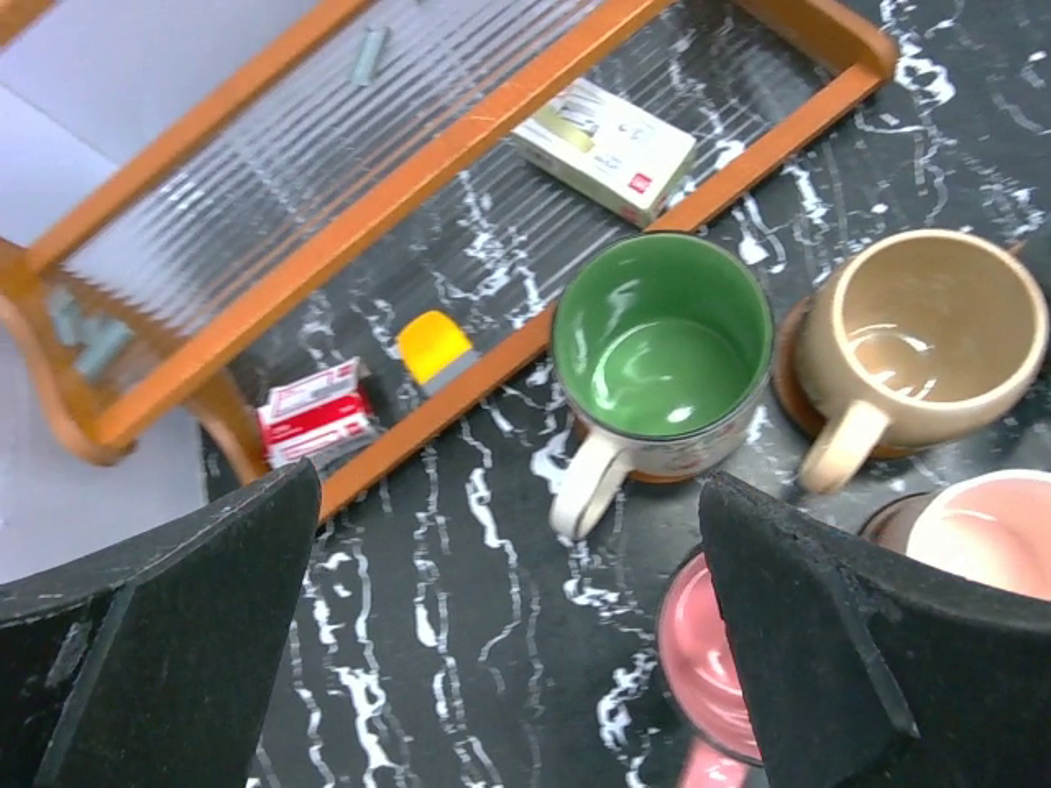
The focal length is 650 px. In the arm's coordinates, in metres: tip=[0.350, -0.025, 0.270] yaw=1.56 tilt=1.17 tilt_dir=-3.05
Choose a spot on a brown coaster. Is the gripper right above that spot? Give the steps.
Brown coaster: at (793, 401)
Going straight down, the gripper lands at: (612, 548)
Gap right in the picture: about 0.109 m
Gap up in the picture: about 0.081 m
Picture right, in the arm's axes = (cos(yaw), sin(yaw)) = (cos(1.56), sin(1.56)) = (0.011, 1.000)
Picture up, in the arm's axes = (-sin(yaw), cos(yaw)) = (-1.000, 0.011)
Move = gap right * picture right + gap up * picture up = 0.109 * (0.011, 1.000) + 0.081 * (-1.000, 0.011) = (-0.080, 0.110) m
Target = tip + move = (0.350, -0.025) + (-0.080, 0.110) = (0.270, 0.085) m
Length of the move = sqrt((-0.080)^2 + 0.110^2) = 0.136 m
Lined up (within 0.02 m)? 0.136 >= 0.02, so no
